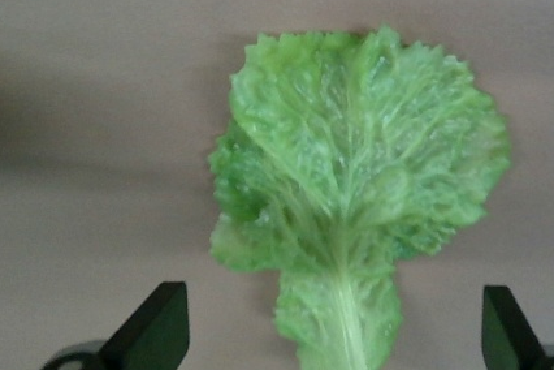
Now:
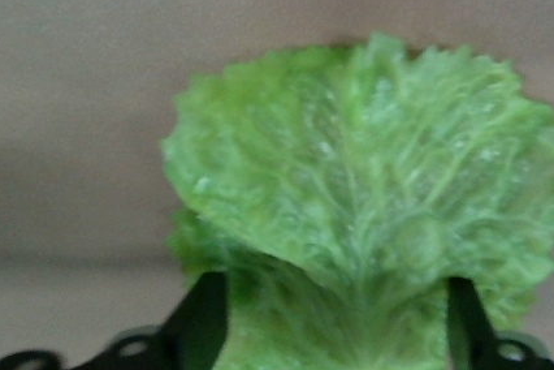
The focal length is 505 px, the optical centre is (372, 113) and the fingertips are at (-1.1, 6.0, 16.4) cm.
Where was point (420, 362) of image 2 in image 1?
[378, 267]
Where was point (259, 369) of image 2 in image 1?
[262, 264]
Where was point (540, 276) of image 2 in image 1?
[473, 219]
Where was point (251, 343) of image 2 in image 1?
[257, 247]
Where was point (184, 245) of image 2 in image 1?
[219, 164]
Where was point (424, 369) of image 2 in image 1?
[379, 272]
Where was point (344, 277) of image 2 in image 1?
[334, 203]
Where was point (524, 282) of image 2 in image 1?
[463, 221]
